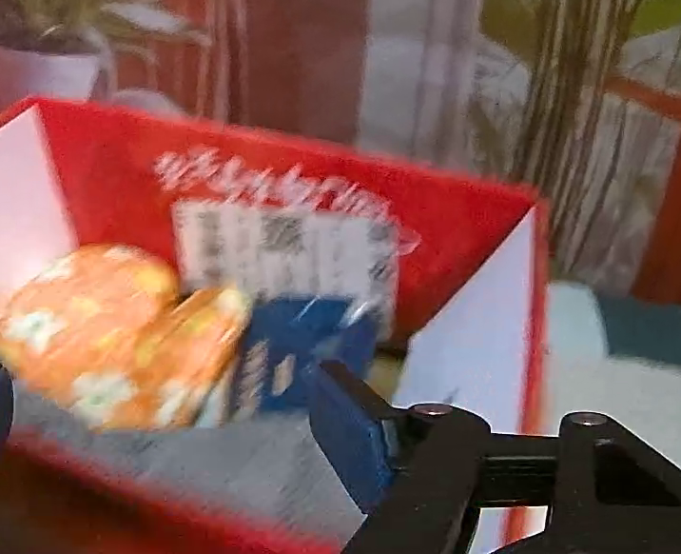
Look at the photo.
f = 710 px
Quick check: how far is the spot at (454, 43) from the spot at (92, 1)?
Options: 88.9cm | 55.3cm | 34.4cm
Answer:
34.4cm
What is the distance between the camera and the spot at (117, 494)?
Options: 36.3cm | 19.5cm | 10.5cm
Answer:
19.5cm
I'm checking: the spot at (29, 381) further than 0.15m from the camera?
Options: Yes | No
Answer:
Yes
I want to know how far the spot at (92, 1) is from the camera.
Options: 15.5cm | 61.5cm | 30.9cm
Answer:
61.5cm
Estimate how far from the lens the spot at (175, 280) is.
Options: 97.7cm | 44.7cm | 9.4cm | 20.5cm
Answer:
44.7cm
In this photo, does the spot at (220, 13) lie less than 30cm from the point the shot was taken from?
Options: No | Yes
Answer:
No
